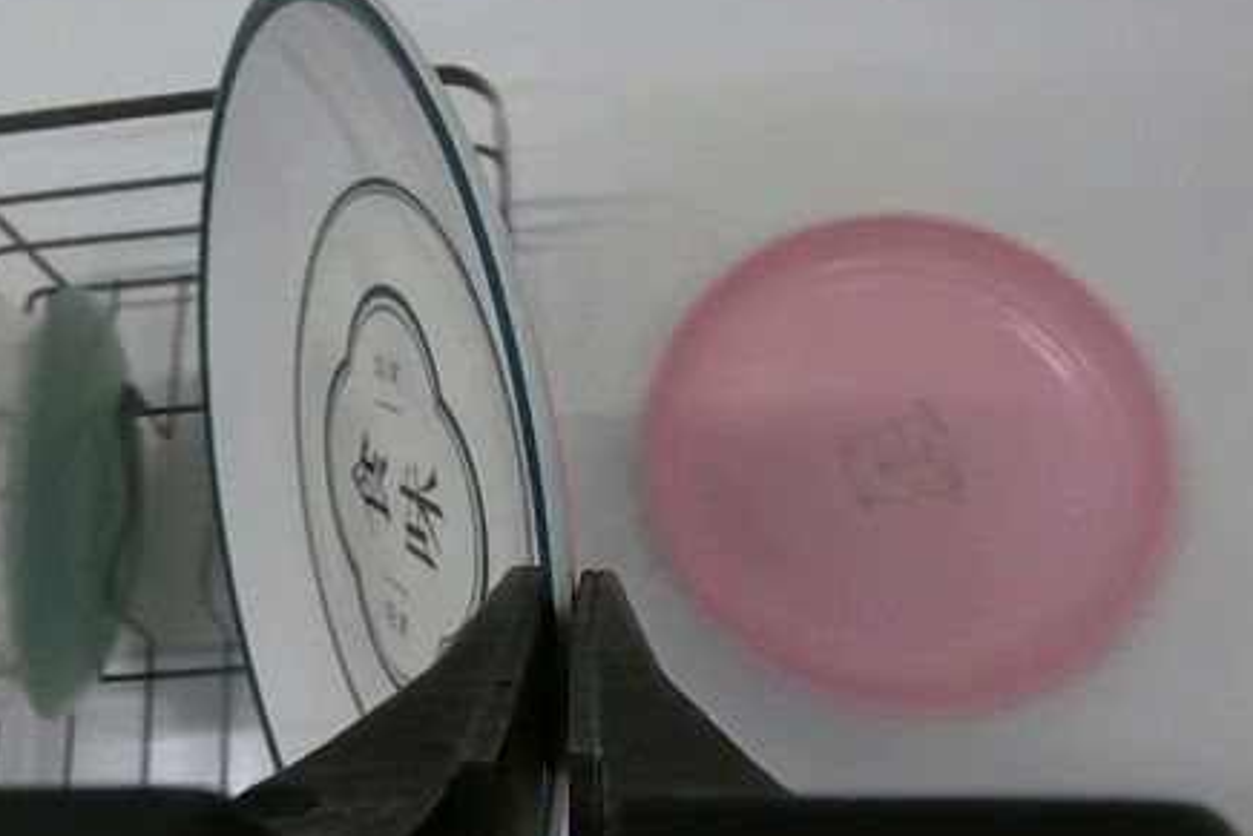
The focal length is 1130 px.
Were the photo reflected across its horizontal midline, where would the pink plate at 909,446 end up, left or right?
Options: left | right
Answer: right
Suppose two grippers wait at opposite side edges of the image. Which one, left or right, has the longer reach to the pink plate at 909,446?
Options: left | right
Answer: left
